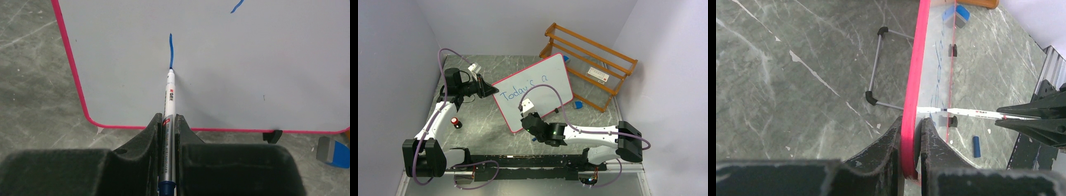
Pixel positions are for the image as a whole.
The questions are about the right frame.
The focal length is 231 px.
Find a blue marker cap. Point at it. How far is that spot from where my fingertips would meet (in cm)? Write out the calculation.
Where the fingertips would meet: at (914, 122), depth ≈ 14.9 cm
Blue marker cap: at (976, 146), depth ≈ 44.6 cm
Forward = object depth - fingertip depth = 44.6 - 14.9 = 29.7 cm
Right of the fingertips ≈ 10.7 cm
Down from the fingertips ≈ 8.3 cm
Distance = sqrt(forward^2 + right^2 + down^2) = sqrt(29.7^2 + 10.7^2 + 8.3^2) = 32.6 cm
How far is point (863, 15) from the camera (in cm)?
43.3
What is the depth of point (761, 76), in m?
0.31
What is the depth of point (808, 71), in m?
0.34
